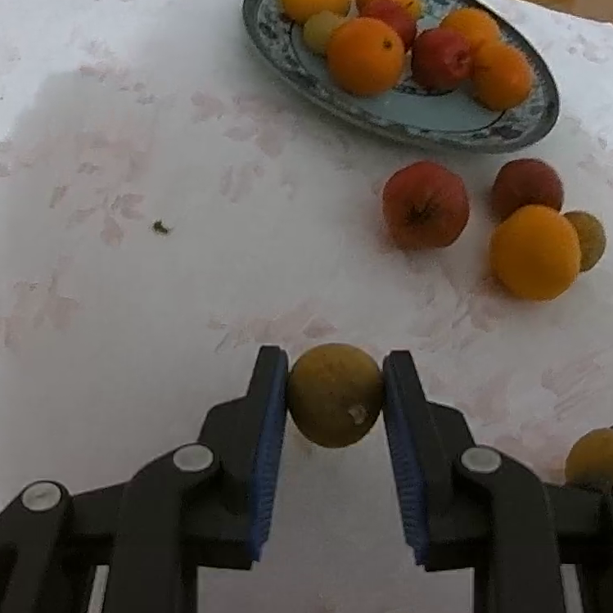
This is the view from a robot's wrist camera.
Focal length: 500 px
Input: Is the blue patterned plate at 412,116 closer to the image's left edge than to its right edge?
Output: no
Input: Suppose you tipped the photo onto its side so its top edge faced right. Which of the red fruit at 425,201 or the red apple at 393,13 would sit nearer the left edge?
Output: the red fruit
